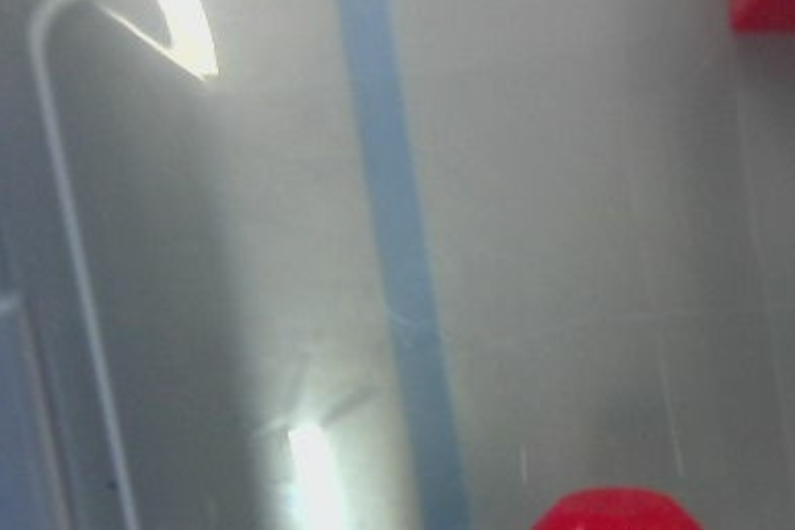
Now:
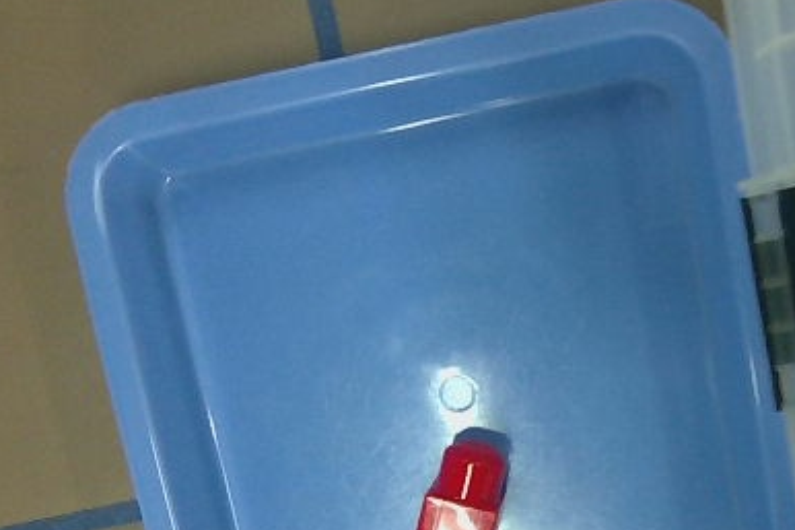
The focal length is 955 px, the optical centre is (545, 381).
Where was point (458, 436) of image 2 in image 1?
out of view
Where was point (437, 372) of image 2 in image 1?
out of view
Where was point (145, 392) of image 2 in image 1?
out of view
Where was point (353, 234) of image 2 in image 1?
out of view
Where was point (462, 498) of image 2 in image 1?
out of view
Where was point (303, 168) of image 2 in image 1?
out of view
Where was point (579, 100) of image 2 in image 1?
out of view
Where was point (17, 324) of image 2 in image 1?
out of view
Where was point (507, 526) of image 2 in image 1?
out of view
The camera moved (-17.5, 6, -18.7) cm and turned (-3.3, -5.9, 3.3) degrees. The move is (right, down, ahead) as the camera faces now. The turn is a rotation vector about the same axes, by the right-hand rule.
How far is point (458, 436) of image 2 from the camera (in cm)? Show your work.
In image 1: out of view, so can't triangulate
Estimated depth ~ 40.9 cm
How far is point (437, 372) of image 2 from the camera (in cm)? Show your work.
In image 1: out of view, so can't triangulate
Estimated depth ~ 40.6 cm
